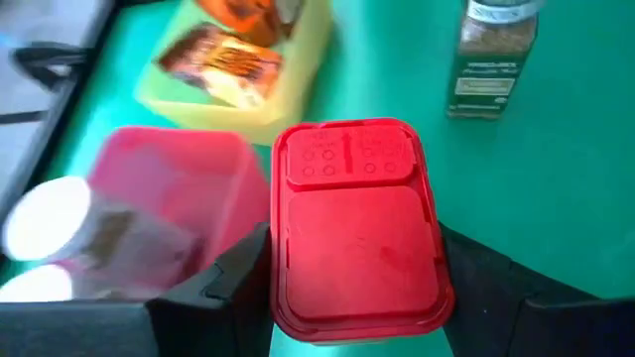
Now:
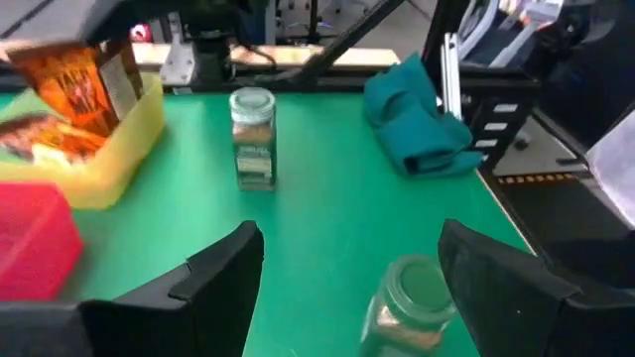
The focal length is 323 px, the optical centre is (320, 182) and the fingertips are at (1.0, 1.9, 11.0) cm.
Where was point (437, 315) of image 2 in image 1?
out of view
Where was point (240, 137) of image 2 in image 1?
[474, 47]
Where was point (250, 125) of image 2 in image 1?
[498, 26]
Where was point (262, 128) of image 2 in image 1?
[518, 29]
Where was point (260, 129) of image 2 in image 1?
[514, 31]
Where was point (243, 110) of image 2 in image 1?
[496, 0]
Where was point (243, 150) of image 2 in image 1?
[473, 66]
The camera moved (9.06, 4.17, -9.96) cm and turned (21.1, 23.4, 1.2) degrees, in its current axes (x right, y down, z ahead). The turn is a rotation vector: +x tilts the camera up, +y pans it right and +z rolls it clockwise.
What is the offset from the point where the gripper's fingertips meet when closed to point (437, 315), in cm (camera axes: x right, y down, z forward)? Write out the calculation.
In image 1: out of view, so can't triangulate
Estimated depth ≈ 19.1 cm
Right of the camera = (x − centre x) × depth / focal length = (437 − 320) × 19.1 / 323 = 6.9 cm
Down from the camera = (y − centre y) × depth / focal length = (315 − 182) × 19.1 / 323 = 7.9 cm
Offset = (right, down, depth) − fingertips = (6.9, 7.9, 19.1) − (1.0, 1.9, 11.0) = (5.9, 6.0, 8.1) cm
Would closing now pinch that exact spot? no
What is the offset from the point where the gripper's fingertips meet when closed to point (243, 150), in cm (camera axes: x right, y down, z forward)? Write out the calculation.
In image 1: (473, 66)
Lens distortion: small
Corrected for the turn = (473, 66) rotated by (-21.1, -23.4, -1.2) degrees = (325, 194)
Shift in x = 325 − 243 = 82 px
Pixels from centre = 325 − 320 = 5 px
Depth = (focal length × move right − pixels from centre × move ahead) / shift = (323 × 9.06 − 5 × (-9.96)) / 82 = (2926.38 − (-49.8)) / 82 = 2976.18 / 82 = 36.3 cm
Right of the camera = (x − centre x) × depth / focal length = (243 − 320) × 36.3 / 323 = -8.7 cm
Down from the camera = (y − centre y) × depth / focal length = (150 − 182) × 36.3 / 323 = -3.6 cm
Offset = (right, down, depth) − fingertips = (-8.7, -3.6, 36.3) − (1.0, 1.9, 11.0) = (-9.7, -5.5, 25.3) cm
Would closing now pinch that exact spot? no
